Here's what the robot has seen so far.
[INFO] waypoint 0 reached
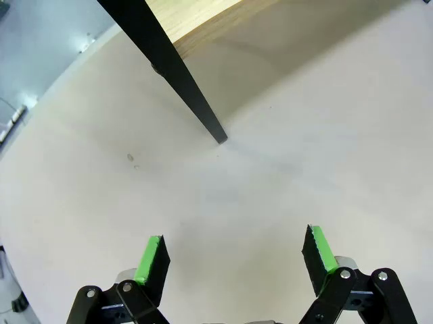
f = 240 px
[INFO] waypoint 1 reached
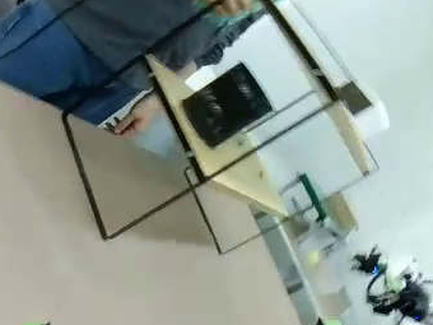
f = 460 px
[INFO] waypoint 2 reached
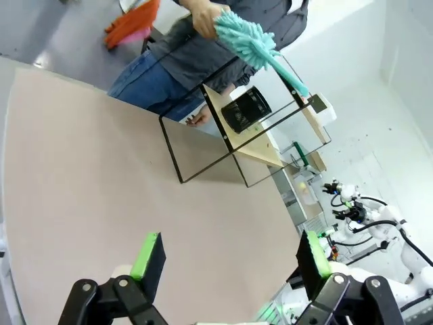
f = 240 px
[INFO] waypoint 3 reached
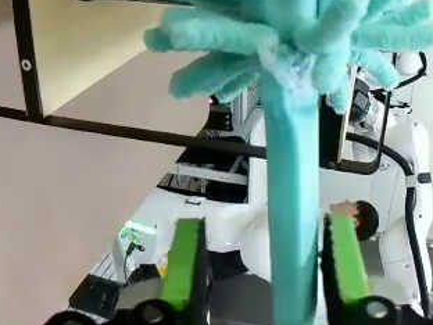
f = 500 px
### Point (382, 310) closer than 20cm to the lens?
yes

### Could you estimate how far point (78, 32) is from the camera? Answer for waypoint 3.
31.8cm

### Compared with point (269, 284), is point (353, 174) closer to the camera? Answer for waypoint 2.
no

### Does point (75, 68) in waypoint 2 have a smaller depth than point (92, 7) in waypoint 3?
no

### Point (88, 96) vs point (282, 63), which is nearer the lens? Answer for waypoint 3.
point (282, 63)

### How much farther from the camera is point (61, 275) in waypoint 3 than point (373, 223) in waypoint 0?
43.0cm

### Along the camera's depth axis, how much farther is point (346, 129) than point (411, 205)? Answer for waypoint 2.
67.6cm

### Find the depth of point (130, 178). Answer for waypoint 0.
25.8cm

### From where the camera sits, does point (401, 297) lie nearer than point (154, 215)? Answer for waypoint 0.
yes

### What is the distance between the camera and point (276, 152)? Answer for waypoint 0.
24.2cm

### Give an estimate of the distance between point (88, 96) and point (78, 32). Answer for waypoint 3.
35.4cm

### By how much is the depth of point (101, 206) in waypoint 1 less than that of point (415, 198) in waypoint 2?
216.0cm

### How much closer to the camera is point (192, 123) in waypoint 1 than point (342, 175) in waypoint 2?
278.9cm

